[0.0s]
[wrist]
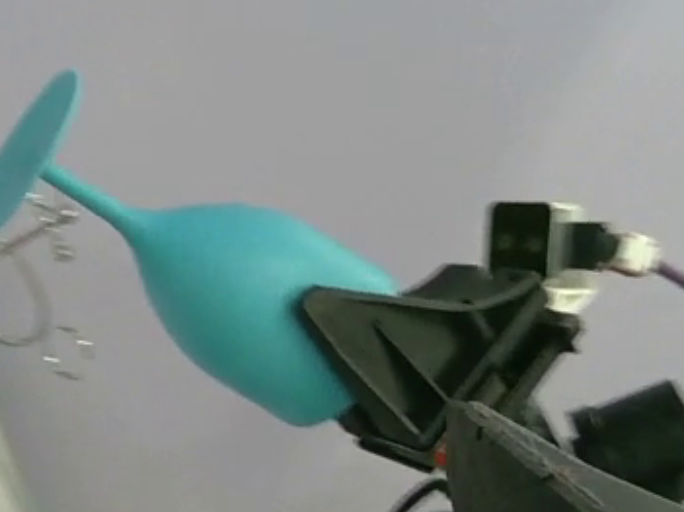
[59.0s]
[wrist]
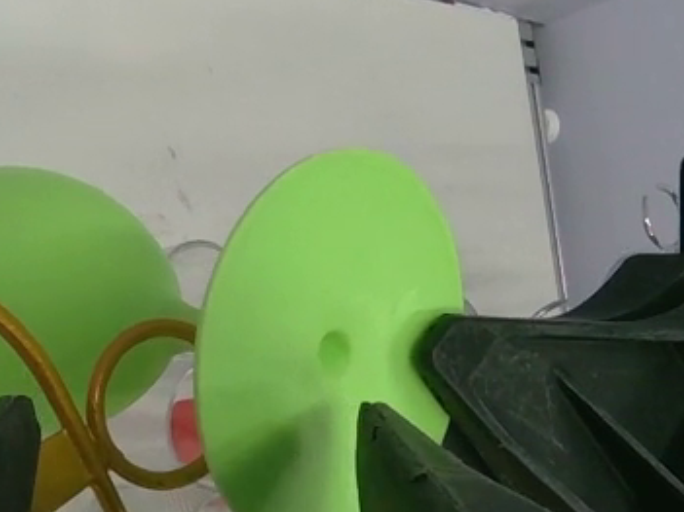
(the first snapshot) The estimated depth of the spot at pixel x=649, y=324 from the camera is 33.0 in.
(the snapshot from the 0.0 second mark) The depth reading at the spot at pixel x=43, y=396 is 35.4 in.
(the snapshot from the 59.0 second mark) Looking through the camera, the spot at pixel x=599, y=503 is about 7.8 in away.
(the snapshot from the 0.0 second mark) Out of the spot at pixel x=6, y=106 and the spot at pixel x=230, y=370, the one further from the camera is the spot at pixel x=6, y=106.
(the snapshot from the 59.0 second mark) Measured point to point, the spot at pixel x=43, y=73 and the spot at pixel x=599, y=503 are 17.6 in apart.
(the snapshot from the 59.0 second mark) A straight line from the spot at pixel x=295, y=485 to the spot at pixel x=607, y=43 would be 36.4 in long.
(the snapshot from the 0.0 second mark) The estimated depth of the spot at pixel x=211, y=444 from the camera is 34.2 in.
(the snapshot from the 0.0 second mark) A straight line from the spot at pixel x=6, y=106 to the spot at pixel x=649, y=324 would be 27.8 in long.
